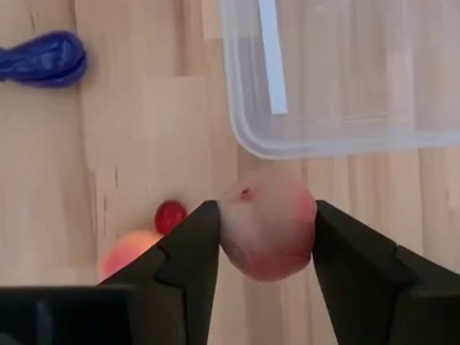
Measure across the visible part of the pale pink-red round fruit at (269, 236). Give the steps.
Real span: about 3.3 cm
Edges: (263, 169), (274, 280)
Span in pixels = sqrt((274 - 263)^2 + (280 - 169)^2) = 112 px
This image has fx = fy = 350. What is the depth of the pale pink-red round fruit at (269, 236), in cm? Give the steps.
Depth = focal length * real span / span in pixels = 350 * 3.3 / 112 = 10.3 cm
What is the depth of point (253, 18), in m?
0.264
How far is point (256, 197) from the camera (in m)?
0.102
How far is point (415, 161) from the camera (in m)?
0.277
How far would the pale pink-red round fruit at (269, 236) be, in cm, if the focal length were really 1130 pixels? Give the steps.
Depth = focal length * real span / span in pixels = 1130 * 3.3 / 112 = 33.3 cm
